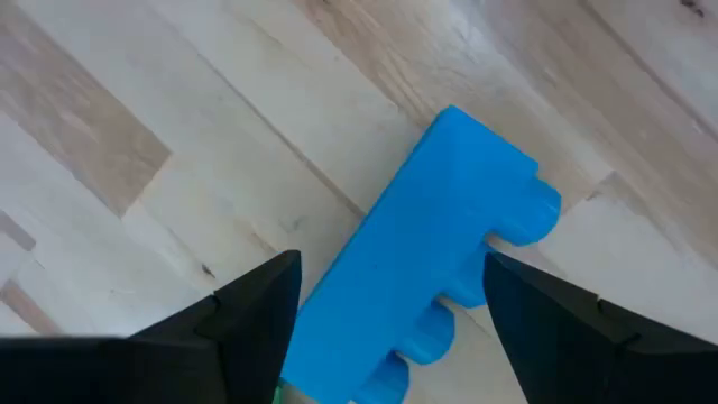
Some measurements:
Need the farther of point x=205, y=63 and point x=278, y=354 from the camera.
point x=205, y=63
Need the farther of point x=423, y=171 and point x=37, y=77 from the camera.
point x=37, y=77
Need the farther of point x=552, y=213 and point x=214, y=137 from the camera.
point x=214, y=137
What distance is point x=295, y=340 from the camera at, in mm?
149
distance from point x=278, y=354 to point x=552, y=213, in mm?
104
Kindly provide the distance between point x=423, y=171 and point x=37, y=77. (in mm)
190
Please compute the straight-line distance between point x=205, y=63 and point x=295, y=340. (in mm)
128
